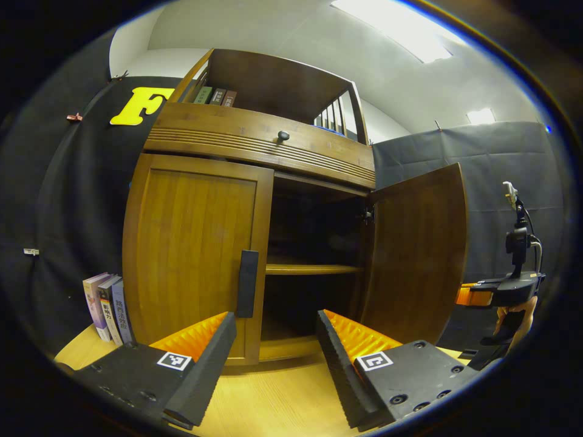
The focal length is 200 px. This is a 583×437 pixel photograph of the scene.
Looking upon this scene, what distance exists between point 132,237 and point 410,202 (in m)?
0.562

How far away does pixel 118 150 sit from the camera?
0.535 metres

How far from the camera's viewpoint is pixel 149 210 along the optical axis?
27.3cm

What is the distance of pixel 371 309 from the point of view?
1.385 feet

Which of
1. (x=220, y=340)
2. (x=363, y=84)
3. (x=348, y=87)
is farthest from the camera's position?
(x=363, y=84)

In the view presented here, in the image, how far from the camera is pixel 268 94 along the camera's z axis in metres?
0.708

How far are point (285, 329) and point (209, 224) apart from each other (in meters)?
0.510

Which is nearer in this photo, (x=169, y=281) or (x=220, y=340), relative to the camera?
(x=220, y=340)

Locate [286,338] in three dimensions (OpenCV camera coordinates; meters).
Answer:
(-0.007, 0.429, 0.505)

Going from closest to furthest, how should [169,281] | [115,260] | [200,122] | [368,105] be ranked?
[169,281], [200,122], [115,260], [368,105]

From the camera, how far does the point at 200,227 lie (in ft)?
1.024

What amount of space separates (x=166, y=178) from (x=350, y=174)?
16.01 inches

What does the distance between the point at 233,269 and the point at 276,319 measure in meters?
0.455

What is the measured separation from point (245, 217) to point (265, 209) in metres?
0.043

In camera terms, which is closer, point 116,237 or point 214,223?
point 214,223

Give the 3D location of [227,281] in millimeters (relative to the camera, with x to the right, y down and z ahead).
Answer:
(-115, 131, 323)

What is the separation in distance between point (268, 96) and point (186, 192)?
71.7cm

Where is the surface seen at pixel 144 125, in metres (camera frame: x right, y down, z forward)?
(-0.662, -0.494, 0.601)

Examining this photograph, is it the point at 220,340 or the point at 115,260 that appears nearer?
the point at 220,340

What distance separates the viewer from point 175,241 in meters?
0.291

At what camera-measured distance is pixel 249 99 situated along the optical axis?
74.2 centimetres

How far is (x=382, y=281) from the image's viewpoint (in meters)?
0.417

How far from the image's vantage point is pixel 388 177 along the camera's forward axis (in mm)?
1240
